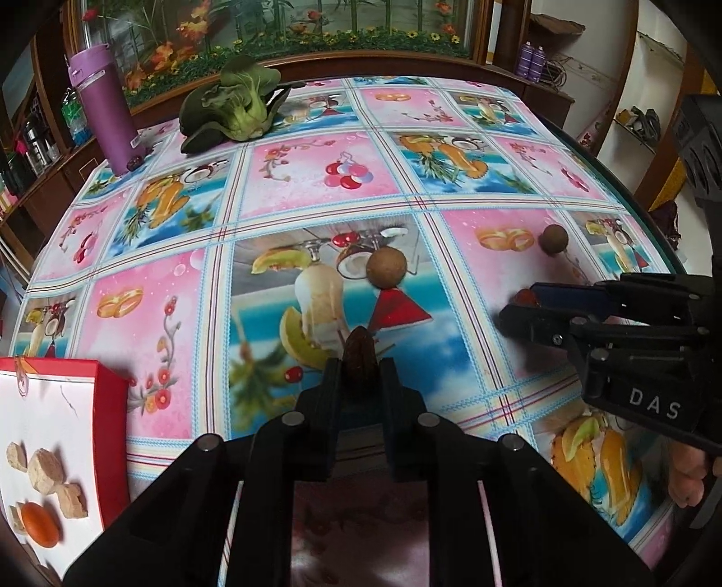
Compute the depth of pixel [348, 180] in camera coordinates. (Unit: m) Roughly is fine. Answer in a sentence.
Seen from the camera, pixel [348, 180] lies at a depth of 0.20 m.
Does pixel [156, 344] lie beyond 0.2 m of the camera? (yes/no)
no
Estimate how far from the lens pixel [526, 146] is. (Unit: m) Roughly is fine. Answer in a sentence.
The estimated depth of pixel [526, 146] from the camera is 0.27 m.
What is the depth separation between pixel [298, 284] and pixel [233, 176], the farther of the two? (Unit: m) Roughly is fine. Answer in a sentence.
Subtracting the depth of pixel [298, 284] from that of pixel [233, 176] gives 0.06 m.
Determine the distance from pixel [156, 344] to pixel [267, 345]. (Unit: m) Roughly is fine. Answer in a sentence.
The distance of pixel [156, 344] from pixel [267, 345] is about 0.07 m.
how far away is pixel [211, 392] from the camera in this shot
(Unit: m) Roughly is fine. Answer in a sentence.
Measured from the camera, pixel [211, 392] is 0.12 m away.
